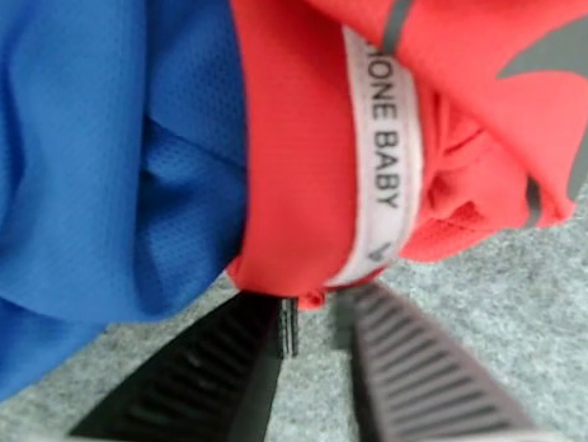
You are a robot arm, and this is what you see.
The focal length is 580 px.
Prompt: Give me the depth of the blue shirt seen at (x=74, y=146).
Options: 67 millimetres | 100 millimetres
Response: 100 millimetres

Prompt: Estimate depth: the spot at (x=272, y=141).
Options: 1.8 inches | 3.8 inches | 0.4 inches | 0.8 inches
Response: 3.8 inches

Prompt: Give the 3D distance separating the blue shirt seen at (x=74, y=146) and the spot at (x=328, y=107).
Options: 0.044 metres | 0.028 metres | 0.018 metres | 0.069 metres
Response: 0.044 metres

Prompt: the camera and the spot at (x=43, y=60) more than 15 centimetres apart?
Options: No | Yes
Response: No

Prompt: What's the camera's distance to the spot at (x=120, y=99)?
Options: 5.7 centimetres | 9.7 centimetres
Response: 9.7 centimetres

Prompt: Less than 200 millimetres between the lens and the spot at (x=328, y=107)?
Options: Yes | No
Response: Yes

